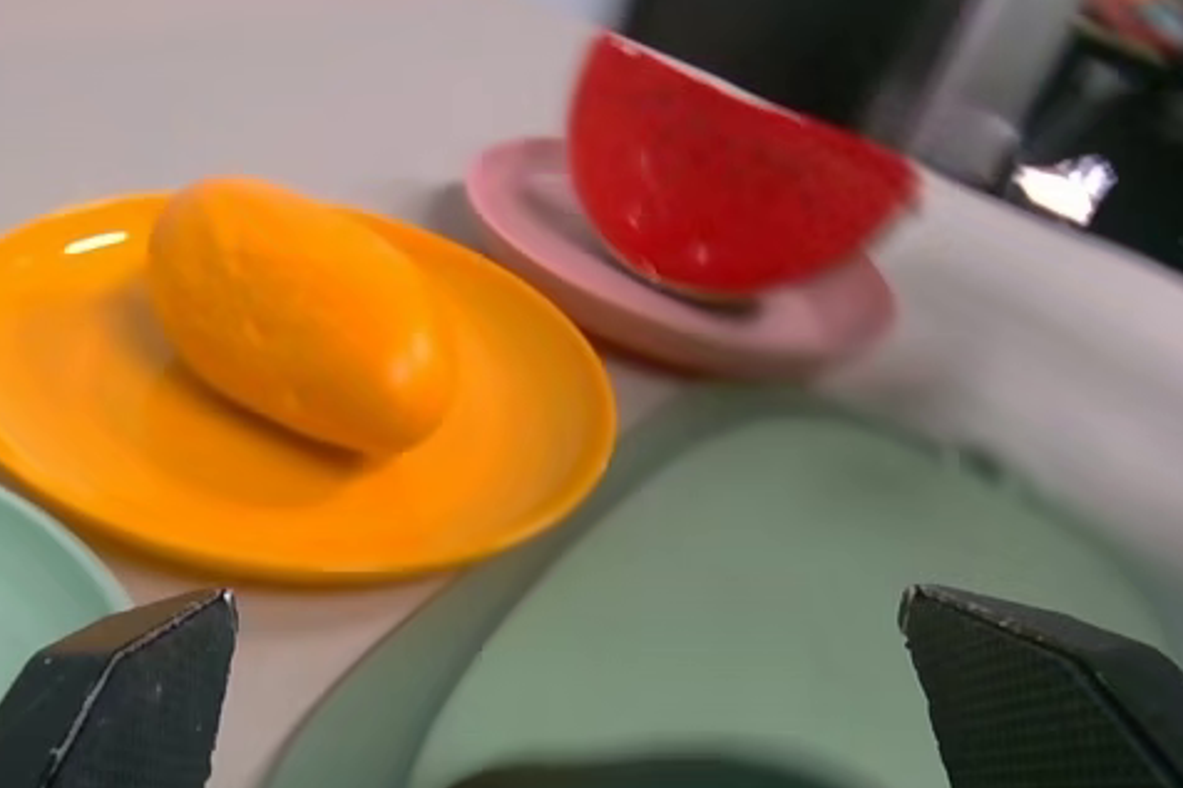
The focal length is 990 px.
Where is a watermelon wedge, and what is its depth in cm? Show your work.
Position in the image: (721, 195)
Edges: (569, 131), (858, 253)
Apparent size = sqrt((858 - 569)**2 + (253 - 131)**2) = 314 px
Actual size ~ 12.9 cm
Distance from the camera = focal length * actual size / apparent size = 990 * 12.9 / 314 = 40.7 cm
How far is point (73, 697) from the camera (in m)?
0.070
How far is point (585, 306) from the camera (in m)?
0.351
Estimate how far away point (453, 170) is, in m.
0.444
